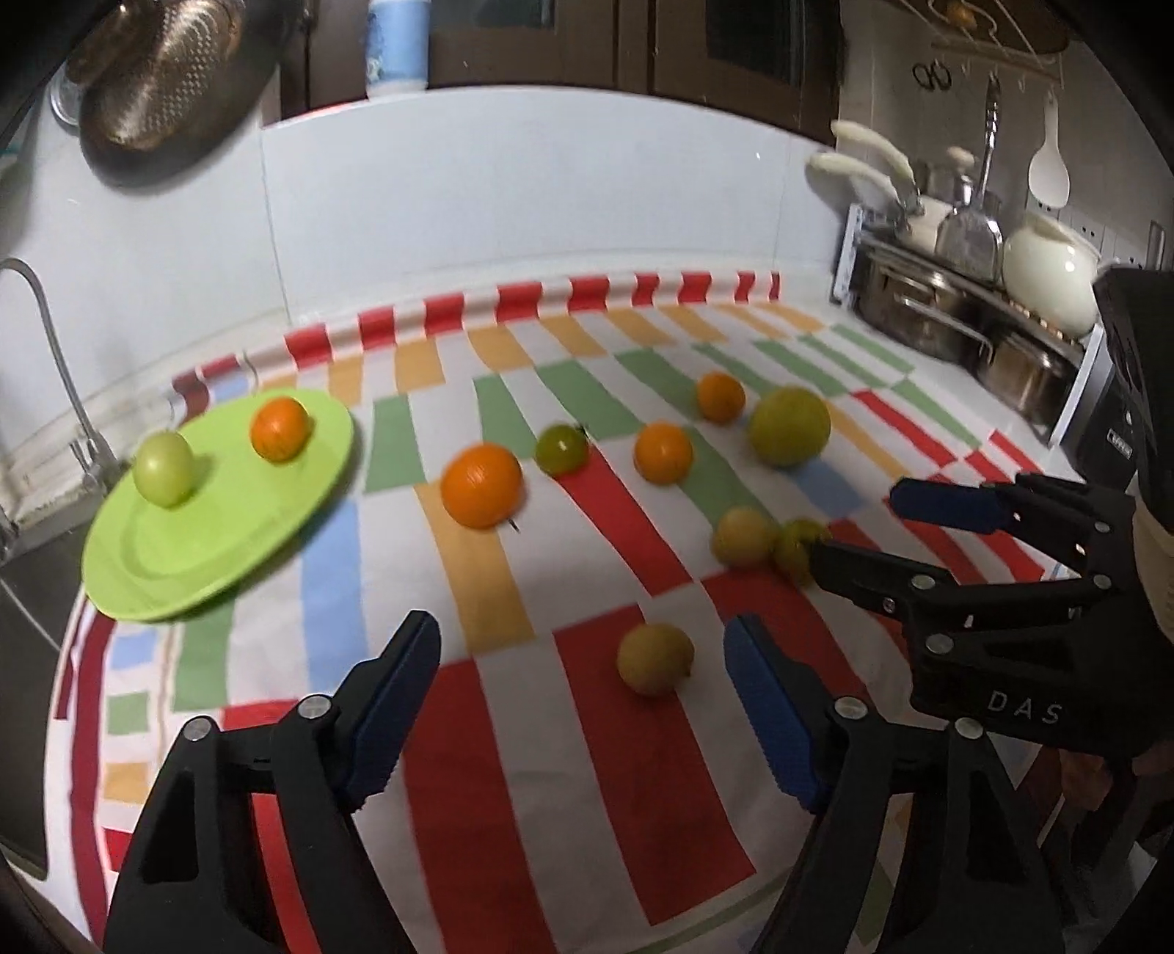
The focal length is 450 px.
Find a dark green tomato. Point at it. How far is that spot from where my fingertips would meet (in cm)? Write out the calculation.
Where the fingertips would meet: at (580, 616), depth ≈ 13.1 cm
Dark green tomato: at (564, 445), depth ≈ 23.3 cm
Forward = object depth - fingertip depth = 23.3 - 13.1 = 10.2 cm
Right of the fingertips ≈ -0.9 cm
Down from the fingertips ≈ -6.2 cm
Total distance = √(forward² + right² + down²) = √(10.2² + (-0.9)² + (-6.2)²) = 12.0 cm
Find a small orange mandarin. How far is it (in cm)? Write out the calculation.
Location: (483, 492)
Opposite edges: (445, 507), (519, 466)
Span in pixels = √((519 - 445)² + (507 - 466)²) = 85 px
True span ≈ 3.9 cm
Depth = focal length × true span / span in pixels = 450 × 3.9 / 85 = 20.6 cm
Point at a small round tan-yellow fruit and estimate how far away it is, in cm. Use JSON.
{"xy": [654, 657], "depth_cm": 14.3}
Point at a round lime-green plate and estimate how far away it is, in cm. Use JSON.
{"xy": [226, 534], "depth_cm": 19.6}
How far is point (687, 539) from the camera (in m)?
0.212
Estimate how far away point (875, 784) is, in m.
0.049
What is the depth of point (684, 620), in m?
0.177
